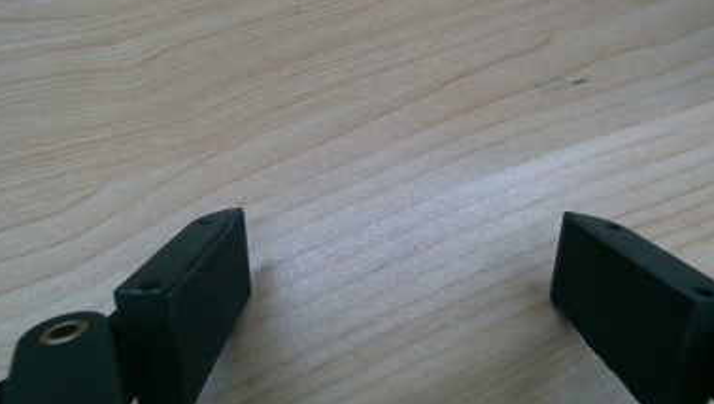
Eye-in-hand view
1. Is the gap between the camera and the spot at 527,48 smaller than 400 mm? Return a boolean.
true
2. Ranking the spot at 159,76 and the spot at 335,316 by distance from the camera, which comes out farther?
spot at 159,76
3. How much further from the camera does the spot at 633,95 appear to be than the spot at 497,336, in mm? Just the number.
38
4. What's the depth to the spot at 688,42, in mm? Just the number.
149
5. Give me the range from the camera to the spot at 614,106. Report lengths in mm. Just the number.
134
